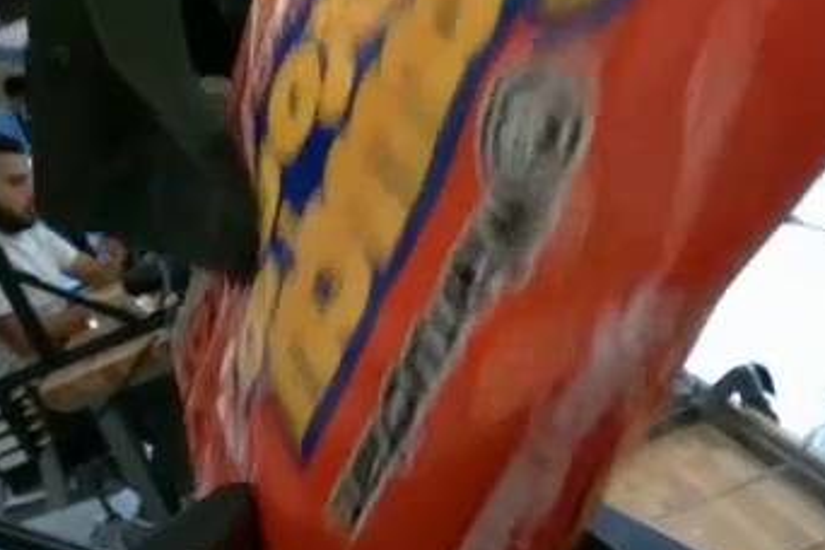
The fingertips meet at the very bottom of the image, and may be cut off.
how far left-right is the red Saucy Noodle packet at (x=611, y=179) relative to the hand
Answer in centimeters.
right: 1.2 centimeters
